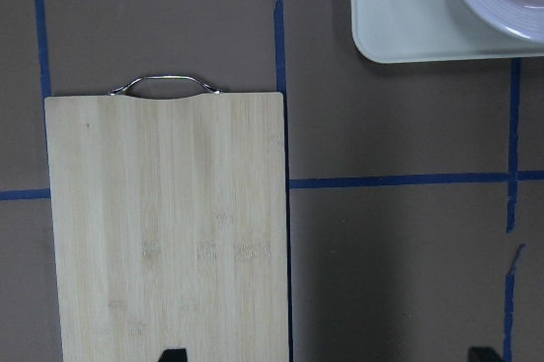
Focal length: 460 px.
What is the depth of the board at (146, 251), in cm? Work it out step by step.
Actual span ≈ 23.8 cm
Opposite edges: (55, 253), (286, 248)
Apparent span = √((286 - 55)² + (253 - 248)²) = 231 px
Distance from the camera = focal length × actual span / apparent span = 460 × 23.8 / 231 = 47.4 cm
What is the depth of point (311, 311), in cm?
49.4
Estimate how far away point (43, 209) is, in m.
0.48
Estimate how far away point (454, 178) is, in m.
0.48
